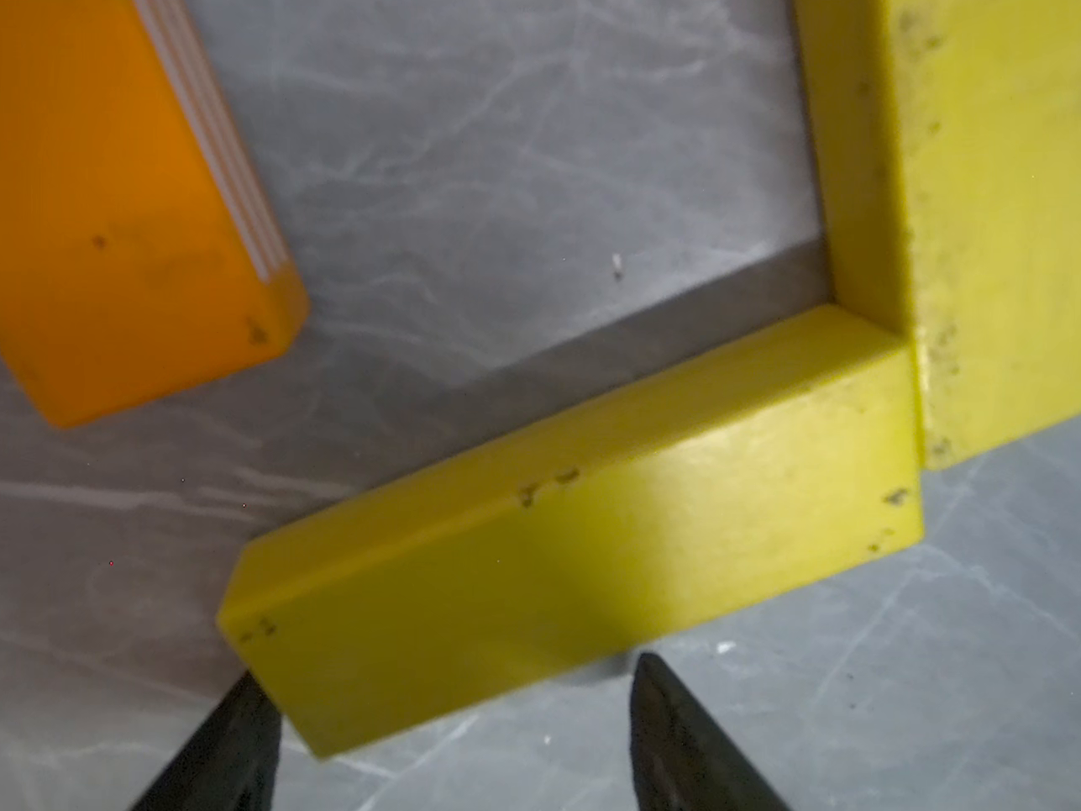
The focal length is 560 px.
length estimate for the yellow foot block @ (572, 545): 9.0 cm.
true width of the yellow foot block @ (572, 545): 3.2 cm.
estimated depth of the bench @ (543, 134): 6.7 cm.
distance camera to the yellow side block @ (1017, 159): 5.7 cm.
the yellow foot block @ (572, 545) observed depth: 7.2 cm.
